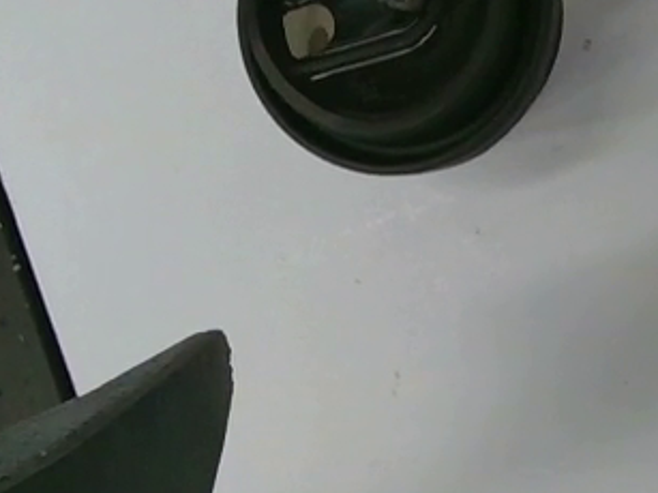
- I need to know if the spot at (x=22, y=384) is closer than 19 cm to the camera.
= nope
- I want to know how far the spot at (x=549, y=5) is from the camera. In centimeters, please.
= 21.0
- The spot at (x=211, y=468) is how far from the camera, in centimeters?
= 14.4
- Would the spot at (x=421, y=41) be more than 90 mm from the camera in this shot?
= yep
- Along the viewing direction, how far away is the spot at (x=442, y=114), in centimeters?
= 21.1
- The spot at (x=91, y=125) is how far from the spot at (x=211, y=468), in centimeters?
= 25.1
